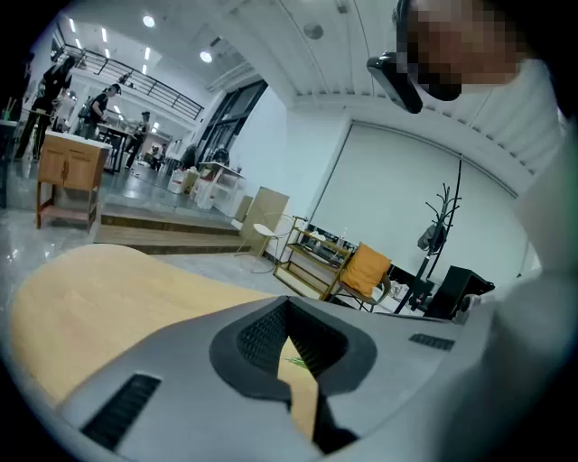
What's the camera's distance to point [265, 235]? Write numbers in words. One hundred fifty-four centimetres
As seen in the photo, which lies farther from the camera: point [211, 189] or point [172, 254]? Point [211, 189]
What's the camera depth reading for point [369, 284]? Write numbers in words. One hundred nineteen centimetres
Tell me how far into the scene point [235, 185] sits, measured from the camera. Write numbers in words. Two hundred eighteen centimetres
